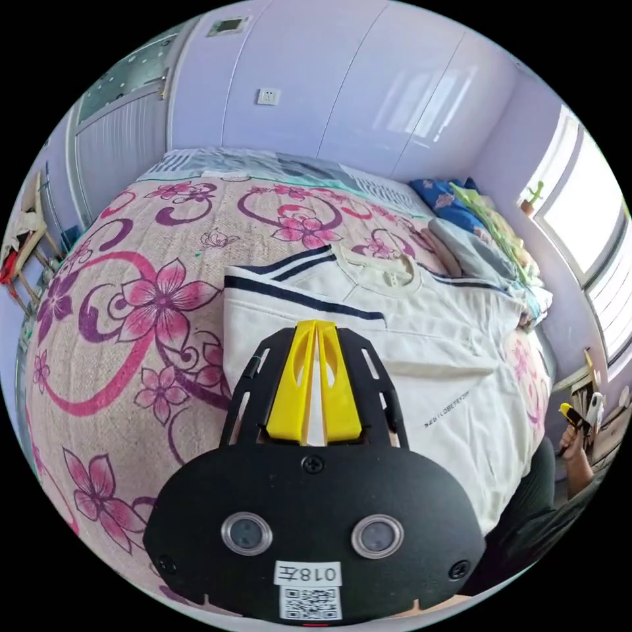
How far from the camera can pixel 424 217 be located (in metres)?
0.865

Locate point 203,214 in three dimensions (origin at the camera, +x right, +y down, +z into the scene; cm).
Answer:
(-28.1, -26.2, 35.8)

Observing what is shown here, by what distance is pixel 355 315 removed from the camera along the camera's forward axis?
0.966 feet

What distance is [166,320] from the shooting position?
0.219 meters

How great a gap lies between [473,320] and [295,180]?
0.816m

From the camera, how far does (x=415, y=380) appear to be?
279mm

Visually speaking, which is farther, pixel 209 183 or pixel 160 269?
pixel 209 183

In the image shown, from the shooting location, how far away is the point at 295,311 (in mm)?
253

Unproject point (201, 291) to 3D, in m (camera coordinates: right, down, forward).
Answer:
(-0.189, -0.048, 0.261)

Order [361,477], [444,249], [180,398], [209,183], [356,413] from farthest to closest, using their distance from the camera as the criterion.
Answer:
[444,249] > [209,183] > [180,398] > [356,413] > [361,477]

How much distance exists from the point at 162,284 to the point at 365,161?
1.571 meters

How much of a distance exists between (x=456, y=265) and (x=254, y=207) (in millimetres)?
680

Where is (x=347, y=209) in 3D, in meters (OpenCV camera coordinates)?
(0.102, -0.385, 0.560)

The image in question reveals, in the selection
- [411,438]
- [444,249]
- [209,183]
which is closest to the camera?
[411,438]

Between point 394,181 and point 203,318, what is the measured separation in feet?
5.599

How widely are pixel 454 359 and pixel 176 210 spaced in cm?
72.7

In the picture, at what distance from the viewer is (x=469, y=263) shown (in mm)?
491

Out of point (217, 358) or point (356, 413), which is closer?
point (356, 413)

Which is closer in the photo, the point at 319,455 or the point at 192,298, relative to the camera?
the point at 319,455

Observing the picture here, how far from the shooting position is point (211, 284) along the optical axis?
274 millimetres

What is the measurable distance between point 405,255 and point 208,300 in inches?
19.11

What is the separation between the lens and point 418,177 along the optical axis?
120.4cm

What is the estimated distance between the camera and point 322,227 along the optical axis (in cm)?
44.6
